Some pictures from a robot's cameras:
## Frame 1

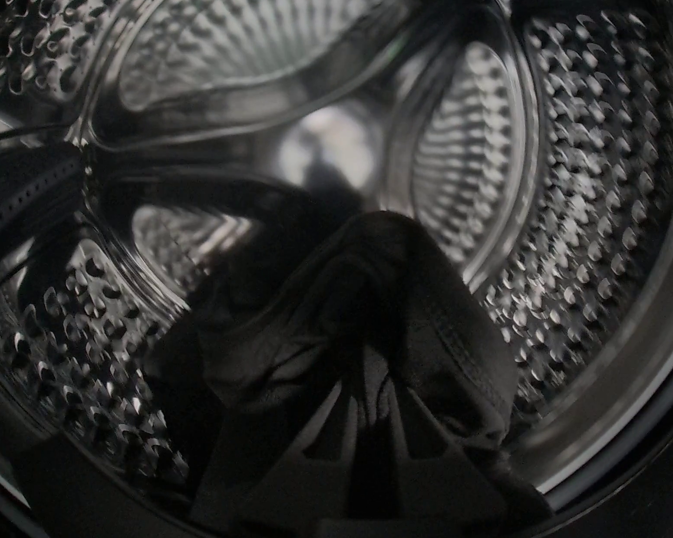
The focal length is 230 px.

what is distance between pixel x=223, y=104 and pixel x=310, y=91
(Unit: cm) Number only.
6.7
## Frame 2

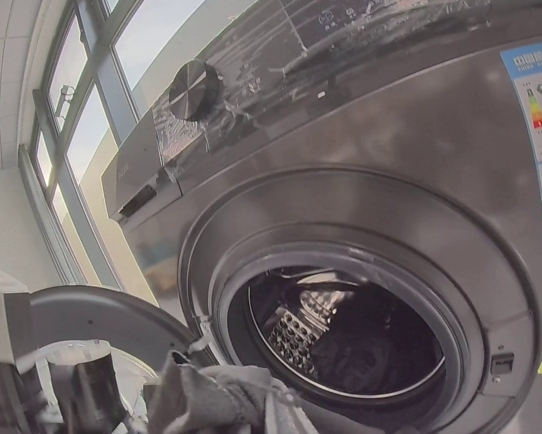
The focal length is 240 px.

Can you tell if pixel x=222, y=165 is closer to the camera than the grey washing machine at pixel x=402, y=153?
No
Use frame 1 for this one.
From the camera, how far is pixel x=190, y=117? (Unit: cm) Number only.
14.0
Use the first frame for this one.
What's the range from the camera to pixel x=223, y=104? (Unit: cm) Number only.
13.7
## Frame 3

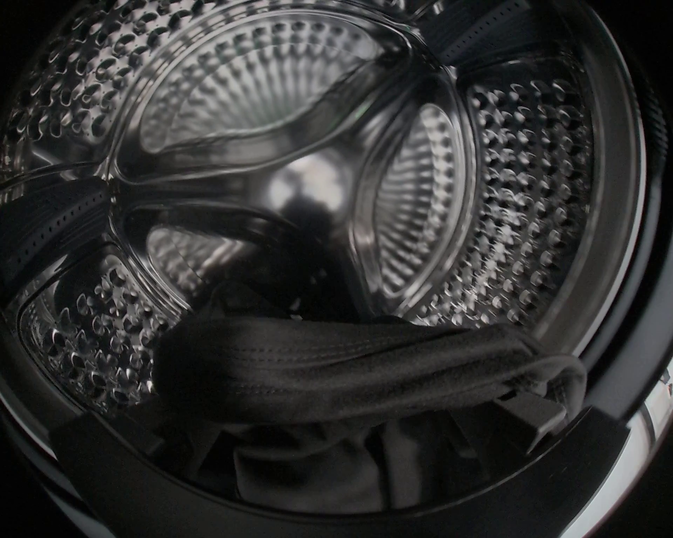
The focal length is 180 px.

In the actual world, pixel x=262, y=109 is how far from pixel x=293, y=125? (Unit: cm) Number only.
3.3
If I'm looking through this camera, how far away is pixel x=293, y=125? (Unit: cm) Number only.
13.6
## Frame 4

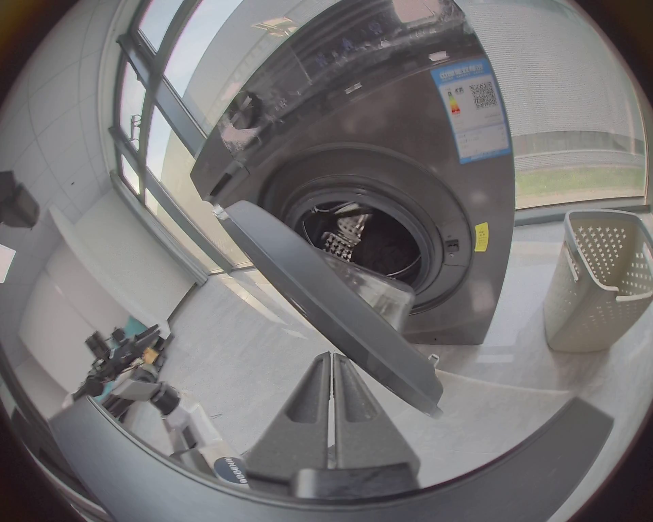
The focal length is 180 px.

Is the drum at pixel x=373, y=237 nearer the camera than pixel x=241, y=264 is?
Yes
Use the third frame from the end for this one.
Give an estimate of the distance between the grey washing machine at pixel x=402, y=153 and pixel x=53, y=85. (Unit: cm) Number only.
292.9
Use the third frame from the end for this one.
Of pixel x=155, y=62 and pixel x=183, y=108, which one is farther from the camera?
pixel x=155, y=62
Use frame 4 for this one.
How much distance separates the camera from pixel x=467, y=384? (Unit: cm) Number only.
37.8
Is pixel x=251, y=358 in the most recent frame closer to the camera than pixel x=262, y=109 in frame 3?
No
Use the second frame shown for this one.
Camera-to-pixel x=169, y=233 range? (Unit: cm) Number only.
30.3
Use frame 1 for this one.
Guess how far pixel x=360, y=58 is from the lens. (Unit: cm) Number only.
12.4
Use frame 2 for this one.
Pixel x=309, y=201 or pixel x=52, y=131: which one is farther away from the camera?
pixel x=52, y=131
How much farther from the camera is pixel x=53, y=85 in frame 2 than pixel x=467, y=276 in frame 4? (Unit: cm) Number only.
141.8
